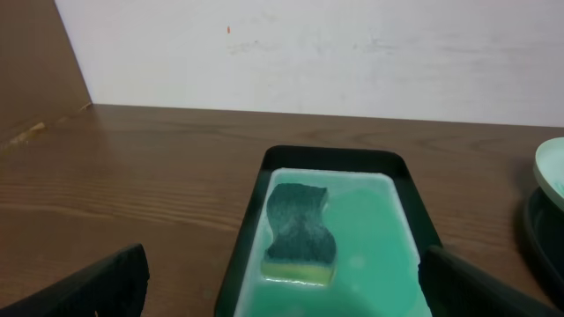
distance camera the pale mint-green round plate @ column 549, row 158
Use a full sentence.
The pale mint-green round plate @ column 549, row 158 sits 38.2 centimeters from the camera.
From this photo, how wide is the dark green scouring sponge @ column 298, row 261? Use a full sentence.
From the image, the width of the dark green scouring sponge @ column 298, row 261 is estimated at 6.6 centimeters.
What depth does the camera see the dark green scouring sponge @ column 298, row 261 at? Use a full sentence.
The dark green scouring sponge @ column 298, row 261 is at a depth of 28.5 centimeters.
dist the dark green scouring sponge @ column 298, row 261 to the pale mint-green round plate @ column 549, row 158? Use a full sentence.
As the crow flies, the dark green scouring sponge @ column 298, row 261 to the pale mint-green round plate @ column 549, row 158 is 37.1 centimeters.
